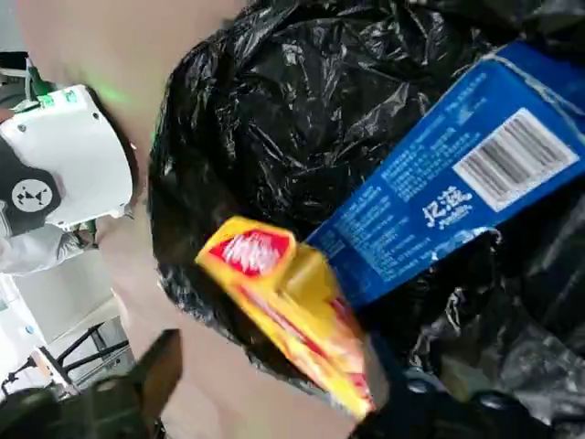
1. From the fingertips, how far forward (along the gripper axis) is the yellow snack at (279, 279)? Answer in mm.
48 mm
